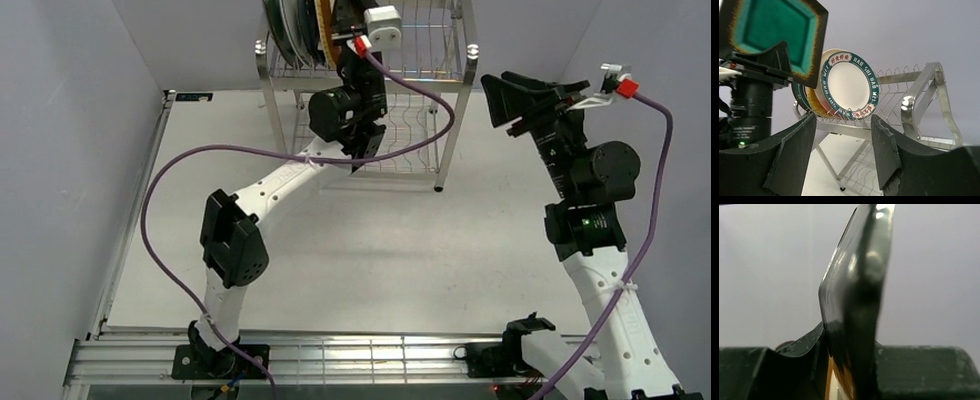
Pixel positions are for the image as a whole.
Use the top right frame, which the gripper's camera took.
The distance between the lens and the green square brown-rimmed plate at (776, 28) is 0.311 m.
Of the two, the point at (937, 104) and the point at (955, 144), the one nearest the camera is the point at (955, 144).
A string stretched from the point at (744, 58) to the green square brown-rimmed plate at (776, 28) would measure 0.107 m.
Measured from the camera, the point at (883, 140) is 0.096 m away.
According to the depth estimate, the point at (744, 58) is 0.239 m from the camera.
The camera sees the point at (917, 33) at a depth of 0.507 m.
